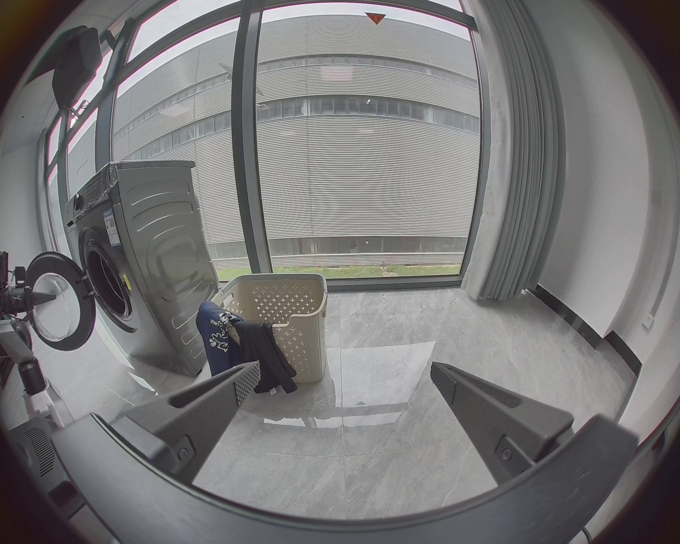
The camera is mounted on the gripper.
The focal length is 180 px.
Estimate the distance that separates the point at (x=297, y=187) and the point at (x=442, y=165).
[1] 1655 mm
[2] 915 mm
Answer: [2] 915 mm
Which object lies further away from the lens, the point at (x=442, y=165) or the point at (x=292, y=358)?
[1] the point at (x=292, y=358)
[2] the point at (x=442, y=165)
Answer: [2] the point at (x=442, y=165)
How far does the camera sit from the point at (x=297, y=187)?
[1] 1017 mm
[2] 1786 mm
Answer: [1] 1017 mm
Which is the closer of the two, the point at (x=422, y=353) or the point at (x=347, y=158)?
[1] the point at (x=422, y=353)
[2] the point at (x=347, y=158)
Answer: [1] the point at (x=422, y=353)
